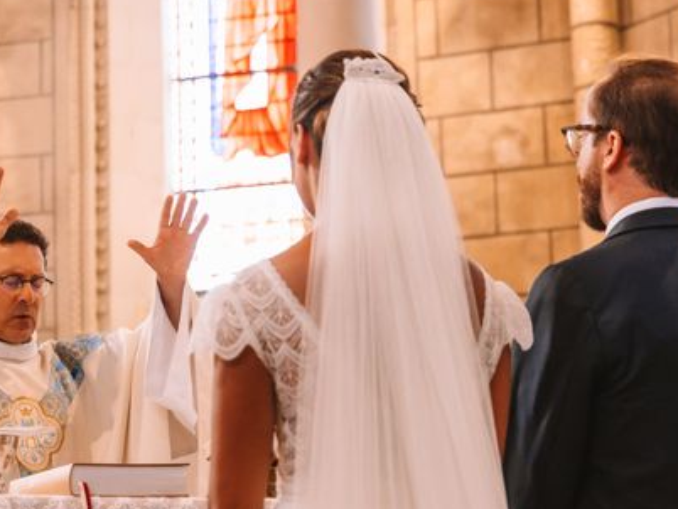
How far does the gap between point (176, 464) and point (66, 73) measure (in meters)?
7.35

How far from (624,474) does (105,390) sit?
316cm

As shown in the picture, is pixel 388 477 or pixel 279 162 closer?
pixel 388 477

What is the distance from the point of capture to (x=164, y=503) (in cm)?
425

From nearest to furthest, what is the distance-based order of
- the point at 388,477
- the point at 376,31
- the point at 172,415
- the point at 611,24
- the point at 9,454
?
the point at 388,477 < the point at 9,454 < the point at 172,415 < the point at 376,31 < the point at 611,24

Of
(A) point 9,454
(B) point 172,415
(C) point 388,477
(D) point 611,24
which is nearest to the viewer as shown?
(C) point 388,477

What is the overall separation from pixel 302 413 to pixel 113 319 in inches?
322

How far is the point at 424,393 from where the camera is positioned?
300 centimetres

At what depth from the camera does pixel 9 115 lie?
37.9ft

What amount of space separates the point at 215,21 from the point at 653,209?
29.0 feet

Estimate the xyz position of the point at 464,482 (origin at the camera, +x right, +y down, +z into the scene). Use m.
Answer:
(0.20, 0.37, 3.00)

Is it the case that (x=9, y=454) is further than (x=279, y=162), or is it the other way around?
(x=279, y=162)

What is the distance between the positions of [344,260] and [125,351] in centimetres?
319

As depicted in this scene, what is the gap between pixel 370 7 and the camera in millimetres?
8150

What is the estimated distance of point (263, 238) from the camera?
37.6ft

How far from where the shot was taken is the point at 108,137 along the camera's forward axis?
11.5m

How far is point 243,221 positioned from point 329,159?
27.8 ft

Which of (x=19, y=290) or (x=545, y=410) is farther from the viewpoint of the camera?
(x=19, y=290)

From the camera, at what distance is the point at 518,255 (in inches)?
417

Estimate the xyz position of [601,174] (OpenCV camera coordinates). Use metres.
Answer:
(0.47, -0.14, 3.37)

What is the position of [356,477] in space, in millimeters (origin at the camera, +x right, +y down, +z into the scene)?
(28, 353, 2934)

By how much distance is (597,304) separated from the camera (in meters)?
3.22

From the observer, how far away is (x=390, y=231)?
307 centimetres
